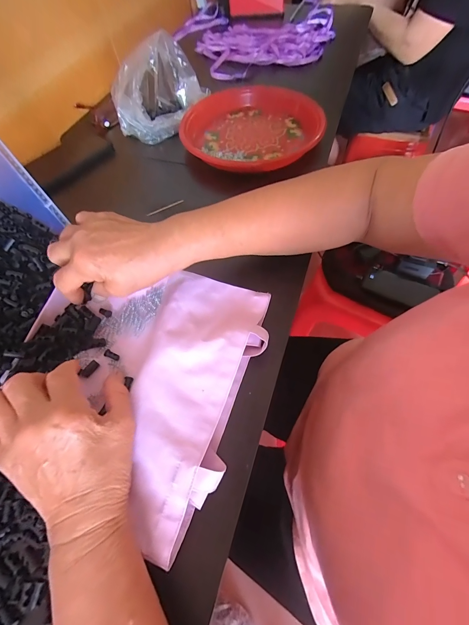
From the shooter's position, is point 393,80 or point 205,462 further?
point 393,80

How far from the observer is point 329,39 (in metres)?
0.689

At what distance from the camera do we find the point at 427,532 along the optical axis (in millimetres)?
172

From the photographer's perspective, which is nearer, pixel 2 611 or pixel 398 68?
pixel 2 611

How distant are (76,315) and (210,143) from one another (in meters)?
0.366

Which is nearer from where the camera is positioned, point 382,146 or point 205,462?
point 205,462

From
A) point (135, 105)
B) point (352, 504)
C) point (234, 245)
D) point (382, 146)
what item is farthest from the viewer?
point (382, 146)

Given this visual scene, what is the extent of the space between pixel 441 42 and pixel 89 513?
1.218 m

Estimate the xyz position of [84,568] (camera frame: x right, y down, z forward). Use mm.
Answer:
(-95, 162, 183)

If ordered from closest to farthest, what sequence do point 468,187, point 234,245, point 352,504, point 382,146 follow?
point 468,187
point 352,504
point 234,245
point 382,146

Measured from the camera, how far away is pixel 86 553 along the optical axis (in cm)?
18.7

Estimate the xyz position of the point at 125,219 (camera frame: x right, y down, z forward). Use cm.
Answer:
(-11.0, -9.5, 29.4)

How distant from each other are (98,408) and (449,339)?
1.010ft

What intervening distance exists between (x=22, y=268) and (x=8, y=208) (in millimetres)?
77

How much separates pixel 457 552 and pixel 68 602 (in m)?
0.227

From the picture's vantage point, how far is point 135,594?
0.185m

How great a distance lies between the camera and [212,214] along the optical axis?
11.24 inches

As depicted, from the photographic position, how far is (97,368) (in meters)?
0.308

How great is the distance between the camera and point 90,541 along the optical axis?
19.1cm

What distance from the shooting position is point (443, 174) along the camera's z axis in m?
0.224

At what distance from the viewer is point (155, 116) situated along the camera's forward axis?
0.507 m

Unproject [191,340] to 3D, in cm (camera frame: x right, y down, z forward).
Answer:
(-4.4, 2.8, 29.6)

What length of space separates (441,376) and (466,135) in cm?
230.7
